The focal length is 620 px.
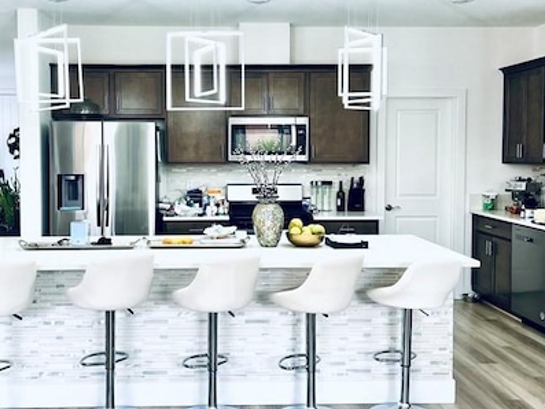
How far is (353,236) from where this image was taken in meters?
3.94

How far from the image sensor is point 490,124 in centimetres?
639

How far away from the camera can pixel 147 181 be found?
212 inches

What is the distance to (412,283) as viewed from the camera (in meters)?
3.29

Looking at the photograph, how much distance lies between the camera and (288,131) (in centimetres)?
591

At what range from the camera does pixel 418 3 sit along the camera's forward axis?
521 centimetres

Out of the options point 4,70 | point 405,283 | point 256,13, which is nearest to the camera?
point 405,283

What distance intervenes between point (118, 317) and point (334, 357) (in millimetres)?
1302

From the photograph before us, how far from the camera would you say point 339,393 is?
3.77m

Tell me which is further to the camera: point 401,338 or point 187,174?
point 187,174

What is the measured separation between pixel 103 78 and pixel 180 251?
9.42ft

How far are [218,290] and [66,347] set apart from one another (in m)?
1.10

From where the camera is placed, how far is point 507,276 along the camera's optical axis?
575cm

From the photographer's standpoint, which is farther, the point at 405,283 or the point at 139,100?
the point at 139,100

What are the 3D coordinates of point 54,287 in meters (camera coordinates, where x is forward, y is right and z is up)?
(3.51, -1.26, -0.48)

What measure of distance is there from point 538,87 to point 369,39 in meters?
2.93

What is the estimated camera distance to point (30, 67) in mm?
3438

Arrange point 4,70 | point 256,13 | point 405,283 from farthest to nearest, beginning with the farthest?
point 4,70 > point 256,13 > point 405,283

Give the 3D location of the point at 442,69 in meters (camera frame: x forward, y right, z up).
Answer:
(6.29, 1.70, 1.36)

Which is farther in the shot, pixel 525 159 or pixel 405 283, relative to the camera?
pixel 525 159

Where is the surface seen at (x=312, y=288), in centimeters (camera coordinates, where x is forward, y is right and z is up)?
(321, 20, -43)

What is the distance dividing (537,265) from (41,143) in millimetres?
4365

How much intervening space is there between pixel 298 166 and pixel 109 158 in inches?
74.5
